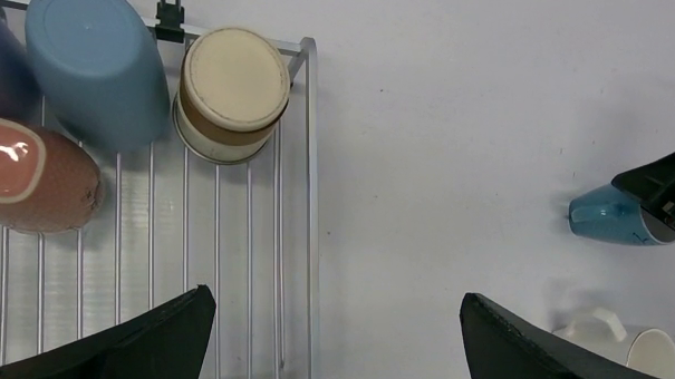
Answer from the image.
The light blue cup at pixel (95,60) lies ahead of the gripper tips, along the gripper axis, by 134 millimetres.
From the hand's current position, the light blue cup at pixel (95,60) is to the left.
